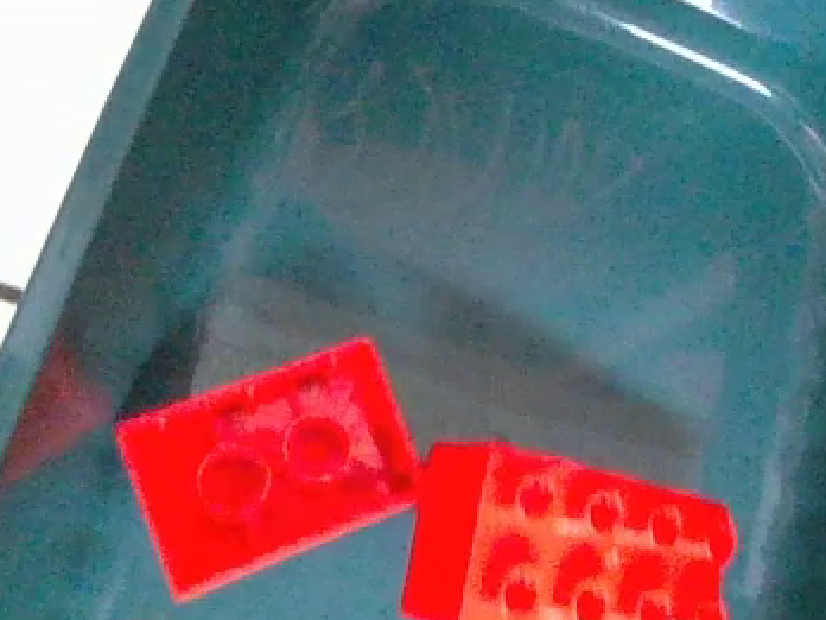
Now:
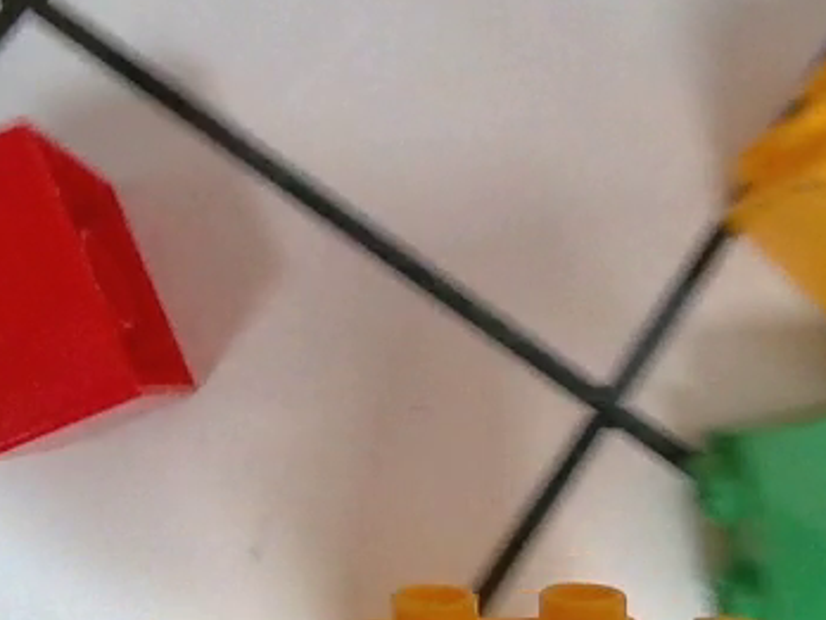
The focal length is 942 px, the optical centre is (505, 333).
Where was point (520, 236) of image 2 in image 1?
out of view
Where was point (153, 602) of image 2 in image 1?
out of view
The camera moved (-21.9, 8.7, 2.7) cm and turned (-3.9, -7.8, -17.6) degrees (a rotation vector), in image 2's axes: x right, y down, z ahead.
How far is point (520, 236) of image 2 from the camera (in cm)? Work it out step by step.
Same point in image 1: out of view, so can't triangulate
Estimated depth ≈ 13.7 cm
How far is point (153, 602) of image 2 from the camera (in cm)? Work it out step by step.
Same point in image 1: out of view, so can't triangulate
Estimated depth ≈ 12.6 cm
